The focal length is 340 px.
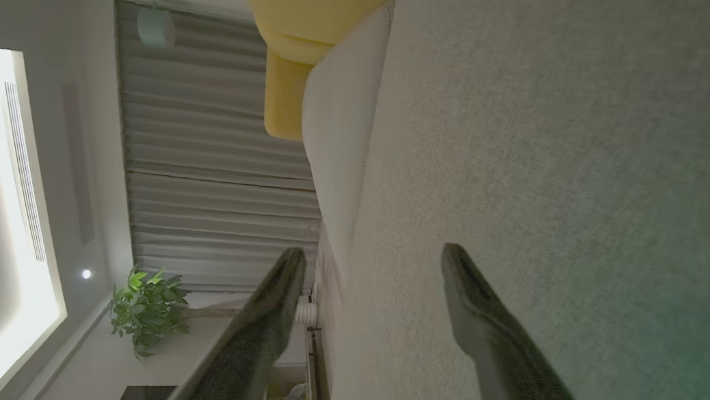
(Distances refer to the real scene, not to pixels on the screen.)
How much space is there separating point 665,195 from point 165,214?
4.284 meters

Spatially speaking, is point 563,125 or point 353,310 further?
point 353,310

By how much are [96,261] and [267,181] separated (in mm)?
1986

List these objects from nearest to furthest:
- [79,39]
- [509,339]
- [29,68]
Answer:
[509,339] < [29,68] < [79,39]

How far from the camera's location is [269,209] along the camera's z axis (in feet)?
12.994

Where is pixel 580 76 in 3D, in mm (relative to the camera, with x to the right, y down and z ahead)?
(80, -44, 119)

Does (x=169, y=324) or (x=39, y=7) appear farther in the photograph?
(x=169, y=324)

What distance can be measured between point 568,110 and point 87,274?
4434 mm

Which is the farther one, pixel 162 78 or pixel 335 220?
pixel 162 78

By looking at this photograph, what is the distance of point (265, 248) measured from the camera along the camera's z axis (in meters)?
4.080

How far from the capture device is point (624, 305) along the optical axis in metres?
0.096

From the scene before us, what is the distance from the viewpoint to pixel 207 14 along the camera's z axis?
3.350 m

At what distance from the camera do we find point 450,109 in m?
0.202

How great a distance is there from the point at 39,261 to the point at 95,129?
134.8 centimetres

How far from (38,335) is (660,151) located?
3934 mm

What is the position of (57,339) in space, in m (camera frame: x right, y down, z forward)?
(-2.644, 1.229, 2.903)

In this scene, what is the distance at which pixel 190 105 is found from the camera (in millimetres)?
3535

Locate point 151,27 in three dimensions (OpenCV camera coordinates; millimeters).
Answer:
(-1611, -1360, 2815)

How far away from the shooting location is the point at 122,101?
341.8 cm

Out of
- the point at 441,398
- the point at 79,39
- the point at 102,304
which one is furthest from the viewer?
the point at 102,304

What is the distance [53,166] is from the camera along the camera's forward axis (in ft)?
9.548

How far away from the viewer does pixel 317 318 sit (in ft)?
11.555

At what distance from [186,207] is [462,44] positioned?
4081 mm
